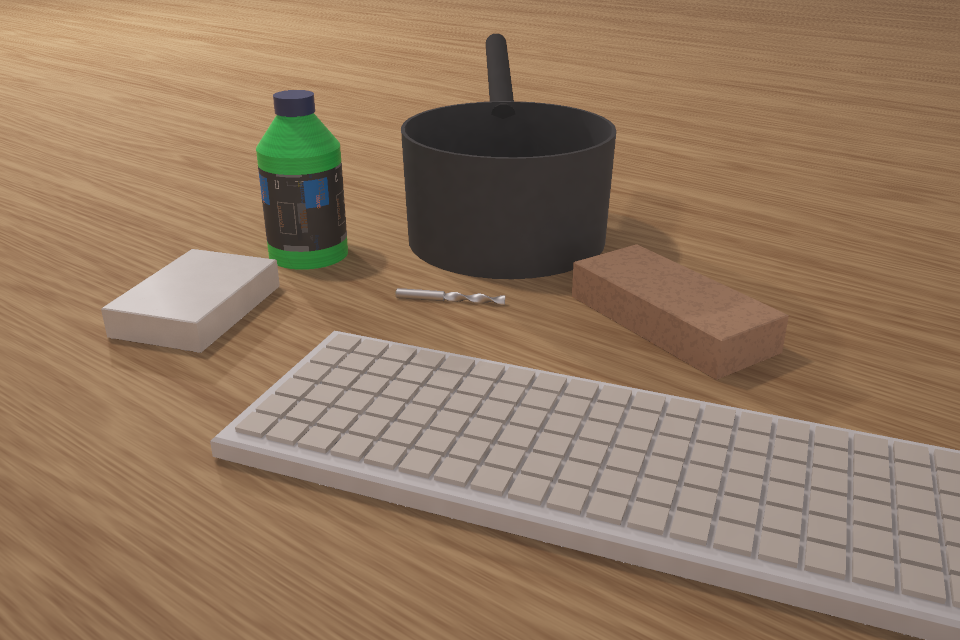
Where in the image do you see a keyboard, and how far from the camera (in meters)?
[626, 476], 0.424 meters

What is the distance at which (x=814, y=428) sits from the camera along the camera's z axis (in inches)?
18.34

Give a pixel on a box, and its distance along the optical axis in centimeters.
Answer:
(680,310), 55.7 centimeters

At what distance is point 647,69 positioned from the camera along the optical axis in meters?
1.350

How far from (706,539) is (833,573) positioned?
5.3 centimetres

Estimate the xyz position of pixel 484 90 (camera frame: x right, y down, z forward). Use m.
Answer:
(0.006, -0.320, 1.224)

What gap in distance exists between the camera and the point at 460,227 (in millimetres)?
655

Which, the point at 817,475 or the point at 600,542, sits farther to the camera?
the point at 817,475

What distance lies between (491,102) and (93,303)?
36.5cm

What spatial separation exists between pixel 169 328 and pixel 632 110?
739 millimetres

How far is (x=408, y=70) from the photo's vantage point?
1343 millimetres

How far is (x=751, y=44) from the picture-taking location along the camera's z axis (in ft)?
5.047

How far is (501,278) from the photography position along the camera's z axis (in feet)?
2.187

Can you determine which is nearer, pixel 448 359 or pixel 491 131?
pixel 448 359

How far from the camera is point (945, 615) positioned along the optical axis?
1.148 ft

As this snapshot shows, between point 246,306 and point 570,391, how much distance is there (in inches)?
9.80

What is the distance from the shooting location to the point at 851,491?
419 mm

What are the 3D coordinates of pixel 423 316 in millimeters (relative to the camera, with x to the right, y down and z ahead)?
(-39, -2, 612)

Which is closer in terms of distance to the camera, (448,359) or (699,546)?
(699,546)
